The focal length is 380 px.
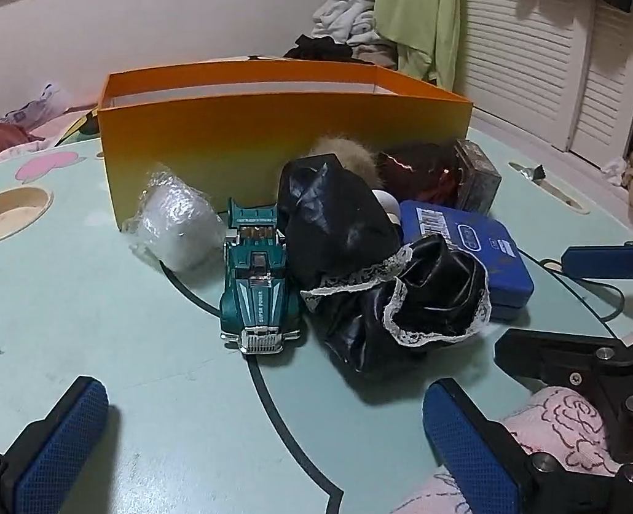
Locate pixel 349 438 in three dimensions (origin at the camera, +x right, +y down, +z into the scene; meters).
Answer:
(0.012, 0.056, 0.107)

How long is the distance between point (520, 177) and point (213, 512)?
366 mm

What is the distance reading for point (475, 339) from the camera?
0.488ft

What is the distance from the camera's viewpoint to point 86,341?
0.397ft

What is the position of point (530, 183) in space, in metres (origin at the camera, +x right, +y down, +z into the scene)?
(0.211, -0.072, 0.322)

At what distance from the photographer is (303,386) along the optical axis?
0.399 ft

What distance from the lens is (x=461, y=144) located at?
9.24 inches

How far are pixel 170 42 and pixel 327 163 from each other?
1420mm

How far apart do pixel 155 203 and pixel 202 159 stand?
3.6 cm

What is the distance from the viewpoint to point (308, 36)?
139.2cm

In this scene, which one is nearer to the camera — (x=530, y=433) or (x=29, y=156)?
(x=530, y=433)

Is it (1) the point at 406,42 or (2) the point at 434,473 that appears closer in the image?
(2) the point at 434,473

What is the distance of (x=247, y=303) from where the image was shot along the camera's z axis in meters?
0.124

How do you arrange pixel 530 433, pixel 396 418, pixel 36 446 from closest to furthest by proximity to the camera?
pixel 36 446 < pixel 530 433 < pixel 396 418

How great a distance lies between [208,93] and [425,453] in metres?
0.283

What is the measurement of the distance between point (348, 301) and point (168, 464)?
7.5cm

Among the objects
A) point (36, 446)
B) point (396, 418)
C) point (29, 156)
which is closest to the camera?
point (36, 446)

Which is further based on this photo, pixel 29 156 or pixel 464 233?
pixel 29 156

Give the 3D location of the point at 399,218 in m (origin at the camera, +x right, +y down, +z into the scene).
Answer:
(0.039, -0.018, 0.173)

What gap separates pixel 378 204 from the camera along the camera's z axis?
135 mm

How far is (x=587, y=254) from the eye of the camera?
0.603 ft

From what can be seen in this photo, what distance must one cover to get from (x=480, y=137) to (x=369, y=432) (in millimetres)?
417

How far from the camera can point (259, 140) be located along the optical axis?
0.184 meters
